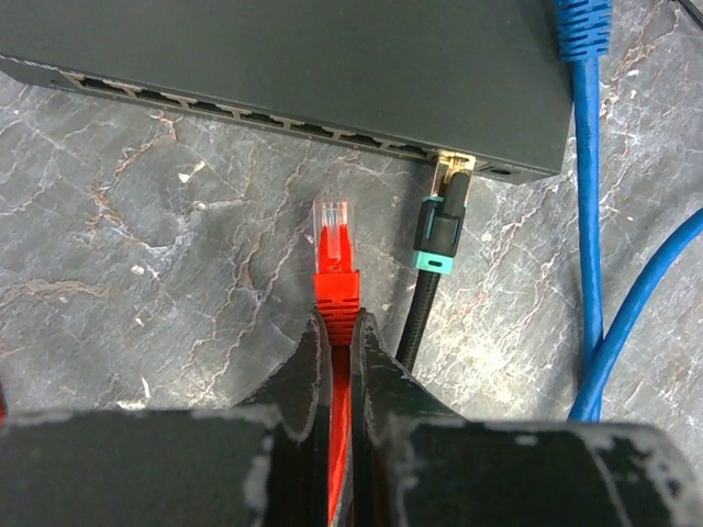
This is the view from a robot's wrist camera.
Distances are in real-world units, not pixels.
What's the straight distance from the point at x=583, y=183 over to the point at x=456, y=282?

Roughly 5.0 cm in a straight line.

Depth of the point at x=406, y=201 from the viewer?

Depth: 15.6 cm.

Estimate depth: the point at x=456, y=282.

That's 15.9 cm.

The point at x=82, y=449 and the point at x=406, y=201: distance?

I'd say 13.3 cm.

